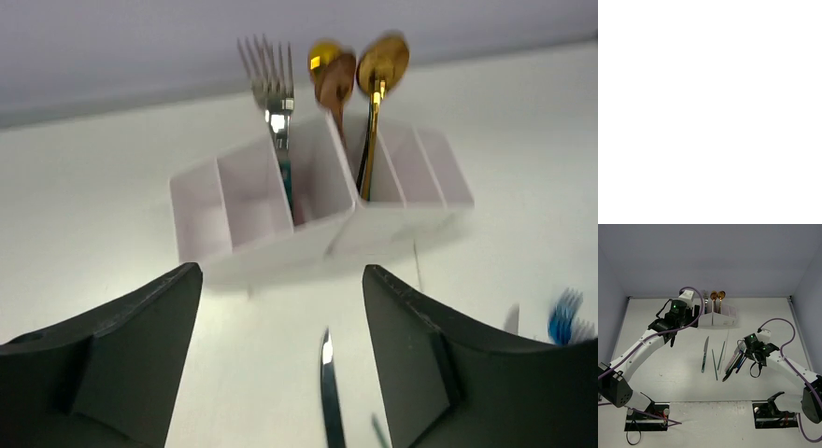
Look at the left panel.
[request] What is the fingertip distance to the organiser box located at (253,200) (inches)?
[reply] 10.1 in
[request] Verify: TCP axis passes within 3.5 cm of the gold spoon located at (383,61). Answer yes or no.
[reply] no
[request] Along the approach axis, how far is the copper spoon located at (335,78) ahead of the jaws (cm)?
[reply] 18.7 cm
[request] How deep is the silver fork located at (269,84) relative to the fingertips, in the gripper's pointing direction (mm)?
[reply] 193 mm
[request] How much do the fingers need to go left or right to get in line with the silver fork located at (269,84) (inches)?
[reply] left: 0.6 in
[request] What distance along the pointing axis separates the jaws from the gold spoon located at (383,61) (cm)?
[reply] 20.7 cm
